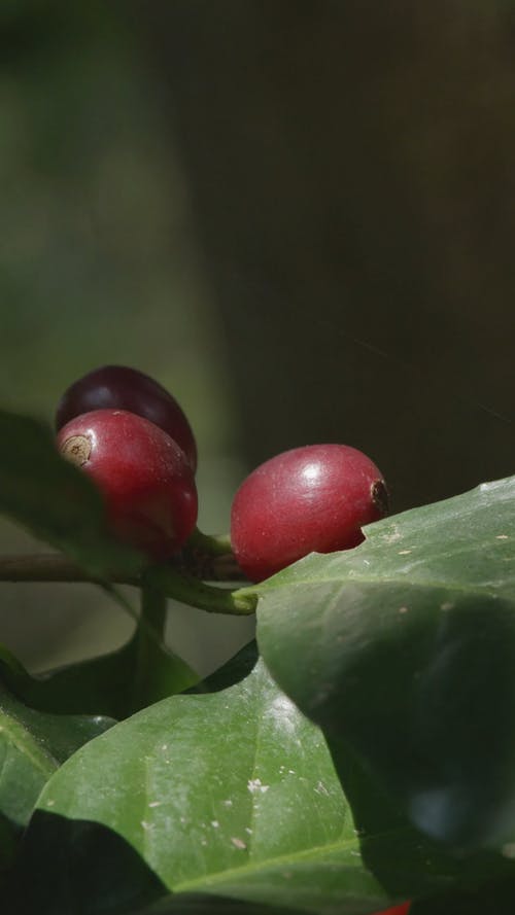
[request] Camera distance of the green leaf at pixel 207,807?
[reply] approximately 5.5 inches
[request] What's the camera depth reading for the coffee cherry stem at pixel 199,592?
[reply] approximately 6.5 inches
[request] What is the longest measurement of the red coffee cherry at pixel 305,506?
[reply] approximately 0.6 inches
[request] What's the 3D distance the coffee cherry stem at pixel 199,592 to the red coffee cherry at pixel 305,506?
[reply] approximately 0.5 inches
